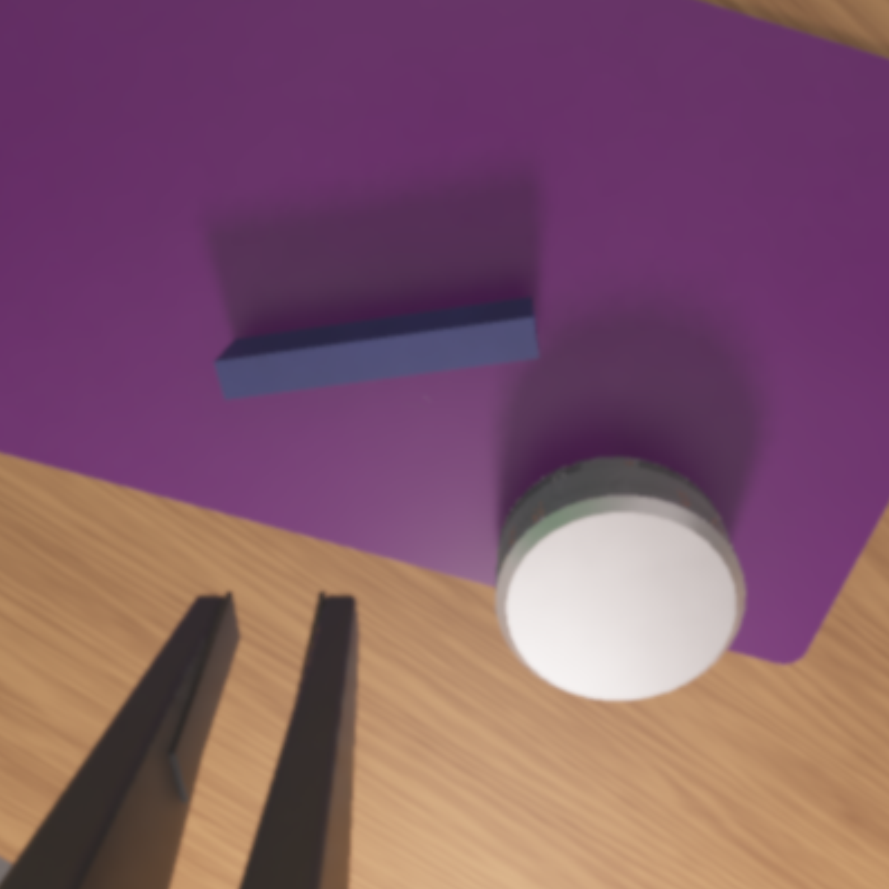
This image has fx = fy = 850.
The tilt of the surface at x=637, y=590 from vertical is 90°.
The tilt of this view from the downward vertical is 27°.
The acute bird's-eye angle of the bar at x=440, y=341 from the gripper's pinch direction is 9°.
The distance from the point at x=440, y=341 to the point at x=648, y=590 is 109 mm.
